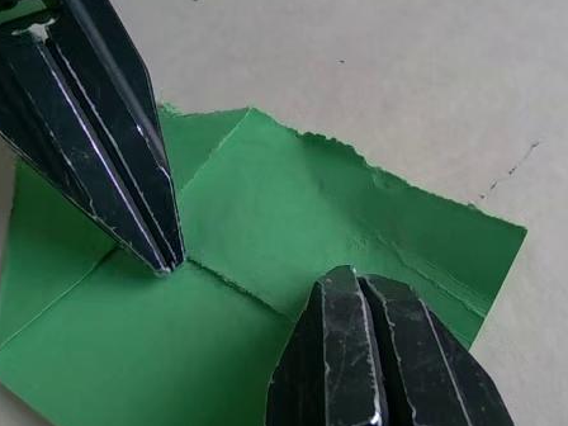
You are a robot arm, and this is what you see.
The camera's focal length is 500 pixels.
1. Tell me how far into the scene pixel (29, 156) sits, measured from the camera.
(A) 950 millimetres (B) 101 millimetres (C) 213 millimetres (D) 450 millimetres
(B)
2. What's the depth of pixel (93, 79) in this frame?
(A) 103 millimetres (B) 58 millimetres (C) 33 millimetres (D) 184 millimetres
(A)
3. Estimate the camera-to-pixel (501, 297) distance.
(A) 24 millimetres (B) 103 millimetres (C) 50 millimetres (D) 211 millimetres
(B)
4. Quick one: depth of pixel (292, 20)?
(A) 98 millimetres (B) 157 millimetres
(B)
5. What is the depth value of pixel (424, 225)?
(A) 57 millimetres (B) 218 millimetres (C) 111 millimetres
(C)
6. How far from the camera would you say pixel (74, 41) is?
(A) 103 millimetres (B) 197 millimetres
(A)
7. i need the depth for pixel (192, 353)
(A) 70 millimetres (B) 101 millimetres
(B)
